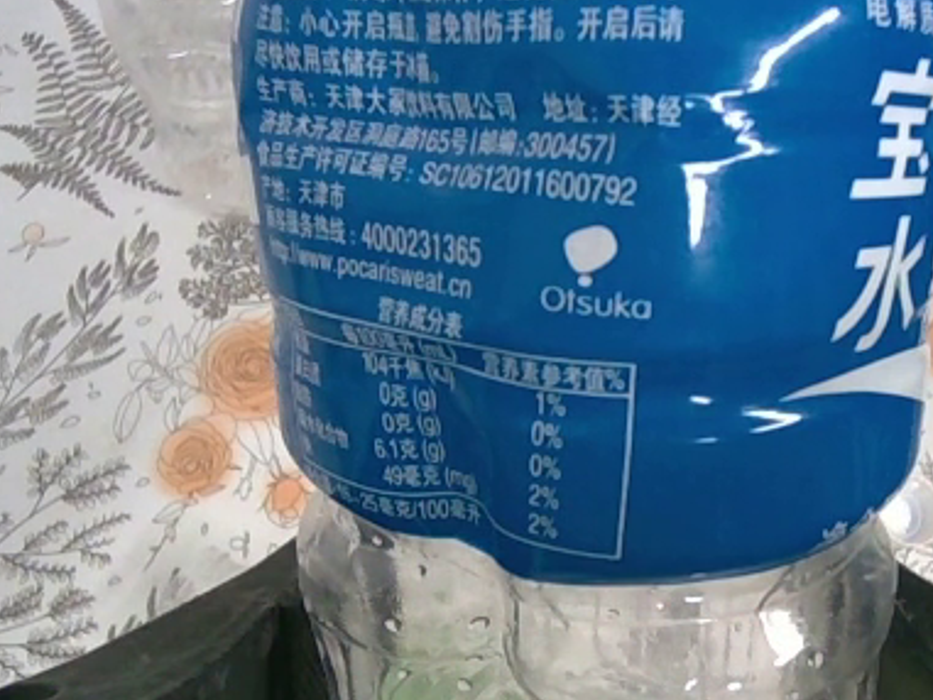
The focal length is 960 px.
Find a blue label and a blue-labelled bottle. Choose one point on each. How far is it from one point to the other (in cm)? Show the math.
Blue label: pixel (601, 182), depth: about 6.3 cm
Blue-labelled bottle: pixel (601, 84), depth: about 6.2 cm
Gap in the image plane: about 0.6 cm
Depth gap = 6.3 - 6.2 = 0.1 cm
Straight-line distance = sqrt(gap in the image plane^2 + depth gap^2) = sqrt(0.6^2 + 0.1^2) = 0.6 cm
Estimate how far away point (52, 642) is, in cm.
34.4
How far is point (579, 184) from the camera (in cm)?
6.3
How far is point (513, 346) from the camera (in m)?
0.068
